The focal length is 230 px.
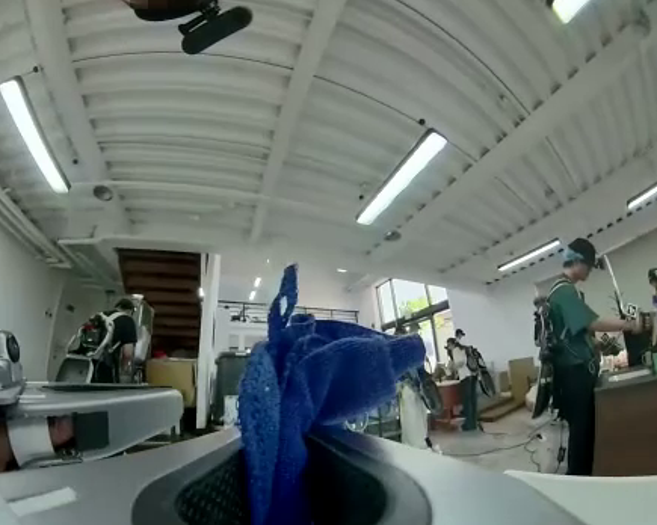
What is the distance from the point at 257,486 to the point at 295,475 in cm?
1.6

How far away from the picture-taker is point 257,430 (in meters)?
0.06

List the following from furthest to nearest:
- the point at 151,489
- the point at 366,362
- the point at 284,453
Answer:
1. the point at 366,362
2. the point at 284,453
3. the point at 151,489

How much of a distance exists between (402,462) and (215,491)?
61mm

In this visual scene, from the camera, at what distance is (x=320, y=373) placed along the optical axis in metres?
0.09

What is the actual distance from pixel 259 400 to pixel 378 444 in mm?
49

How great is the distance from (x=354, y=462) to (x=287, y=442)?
0.03 meters

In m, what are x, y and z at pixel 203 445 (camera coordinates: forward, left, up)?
(0.056, 0.043, -0.064)

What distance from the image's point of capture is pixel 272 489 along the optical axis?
5.7 cm

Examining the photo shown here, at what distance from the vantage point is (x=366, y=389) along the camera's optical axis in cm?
9.0

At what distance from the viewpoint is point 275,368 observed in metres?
0.08

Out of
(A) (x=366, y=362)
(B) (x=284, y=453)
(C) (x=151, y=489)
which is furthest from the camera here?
(A) (x=366, y=362)

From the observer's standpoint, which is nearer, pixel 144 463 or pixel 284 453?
pixel 144 463

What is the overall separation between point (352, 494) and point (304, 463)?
0.079 feet

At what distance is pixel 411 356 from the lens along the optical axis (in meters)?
0.10

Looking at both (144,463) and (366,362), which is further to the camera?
(366,362)

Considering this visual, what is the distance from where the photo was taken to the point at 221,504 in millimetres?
43

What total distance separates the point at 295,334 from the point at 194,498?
2.82 inches

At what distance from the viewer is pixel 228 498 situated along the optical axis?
47 millimetres

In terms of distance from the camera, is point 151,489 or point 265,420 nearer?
point 151,489

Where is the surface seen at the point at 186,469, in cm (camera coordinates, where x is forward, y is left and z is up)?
(4.1, 4.0, -6.0)

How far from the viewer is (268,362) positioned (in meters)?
0.08

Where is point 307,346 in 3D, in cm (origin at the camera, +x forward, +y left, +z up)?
(9.1, 0.8, -3.5)
